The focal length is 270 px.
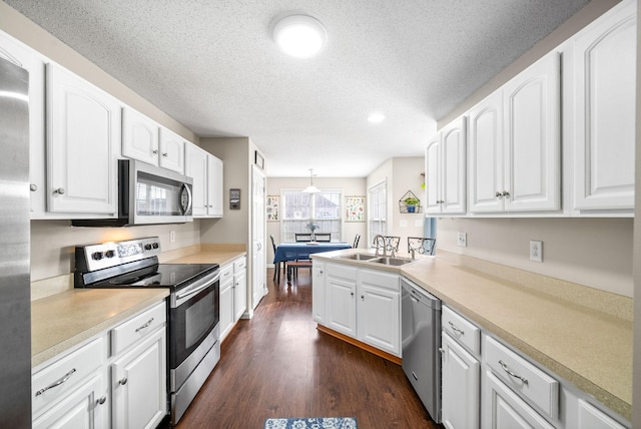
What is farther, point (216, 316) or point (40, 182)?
point (216, 316)

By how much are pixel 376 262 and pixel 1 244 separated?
270 centimetres

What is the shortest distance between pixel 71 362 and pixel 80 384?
0.43 ft

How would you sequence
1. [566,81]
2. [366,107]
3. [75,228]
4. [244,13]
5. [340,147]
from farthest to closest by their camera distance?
[340,147]
[366,107]
[75,228]
[244,13]
[566,81]

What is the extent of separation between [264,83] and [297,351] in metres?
2.46

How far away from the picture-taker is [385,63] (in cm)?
187

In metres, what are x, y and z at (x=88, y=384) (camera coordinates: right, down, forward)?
(-0.97, 0.71, 1.13)

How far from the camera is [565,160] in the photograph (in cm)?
116

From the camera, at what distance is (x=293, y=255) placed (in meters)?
5.14

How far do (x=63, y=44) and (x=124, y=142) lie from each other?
67 cm

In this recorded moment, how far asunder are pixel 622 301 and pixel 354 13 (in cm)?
186

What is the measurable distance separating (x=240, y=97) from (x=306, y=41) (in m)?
1.04

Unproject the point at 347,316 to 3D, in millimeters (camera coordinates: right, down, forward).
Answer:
(272, 1040, 2744)

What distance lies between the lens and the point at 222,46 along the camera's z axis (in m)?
1.68

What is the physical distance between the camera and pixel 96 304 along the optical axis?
1412 millimetres

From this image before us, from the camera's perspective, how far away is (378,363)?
2.45 m

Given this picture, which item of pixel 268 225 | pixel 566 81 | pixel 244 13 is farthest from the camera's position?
pixel 268 225

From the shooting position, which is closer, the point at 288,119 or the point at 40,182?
the point at 40,182

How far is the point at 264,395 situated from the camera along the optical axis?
6.57 feet

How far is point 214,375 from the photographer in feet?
7.43

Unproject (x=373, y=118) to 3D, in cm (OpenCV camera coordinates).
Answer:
(58, -105, 294)

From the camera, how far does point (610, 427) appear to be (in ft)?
2.34

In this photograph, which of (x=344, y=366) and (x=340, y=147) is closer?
(x=344, y=366)
